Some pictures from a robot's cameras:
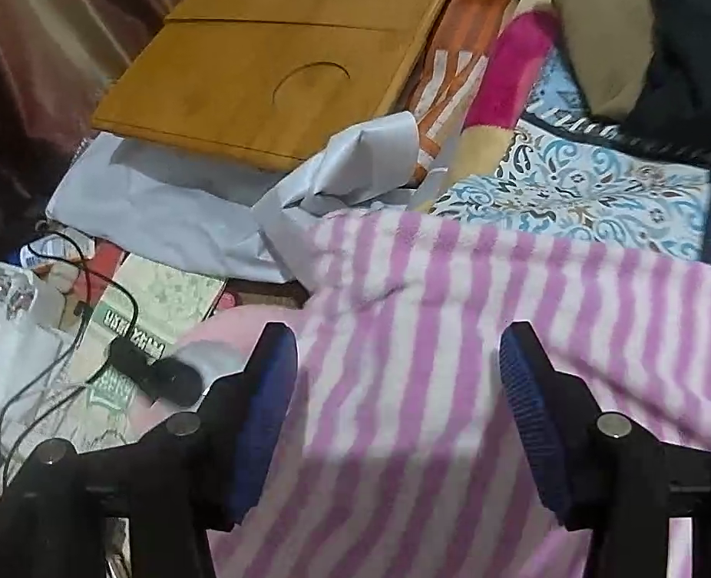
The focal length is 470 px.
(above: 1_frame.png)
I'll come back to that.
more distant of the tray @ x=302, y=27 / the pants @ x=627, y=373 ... the tray
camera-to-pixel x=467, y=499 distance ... 5.0 inches
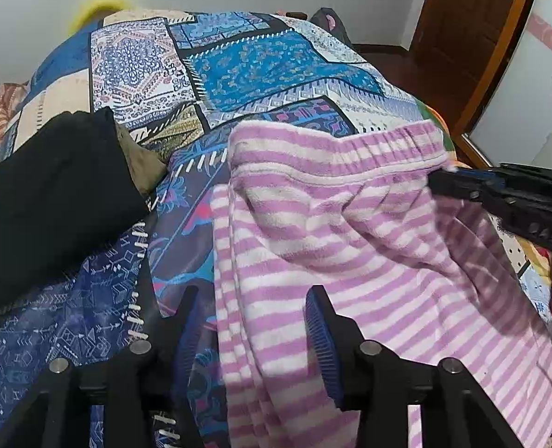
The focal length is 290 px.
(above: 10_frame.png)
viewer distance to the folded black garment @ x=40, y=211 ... 7.7 inches
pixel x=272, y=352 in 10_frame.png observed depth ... 4.4 inches
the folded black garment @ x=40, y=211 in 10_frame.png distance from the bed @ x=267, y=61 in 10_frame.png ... 15.0 inches
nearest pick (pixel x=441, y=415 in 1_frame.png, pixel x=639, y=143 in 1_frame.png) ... pixel x=441, y=415 in 1_frame.png
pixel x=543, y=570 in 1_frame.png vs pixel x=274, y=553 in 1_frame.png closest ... pixel x=543, y=570 in 1_frame.png
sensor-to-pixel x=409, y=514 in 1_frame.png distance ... 5.1 inches
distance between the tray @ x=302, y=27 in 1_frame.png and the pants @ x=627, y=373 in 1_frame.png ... 16.3 inches
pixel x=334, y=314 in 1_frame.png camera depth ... 6.2 inches
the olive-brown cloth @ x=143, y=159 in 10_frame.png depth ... 9.6 inches
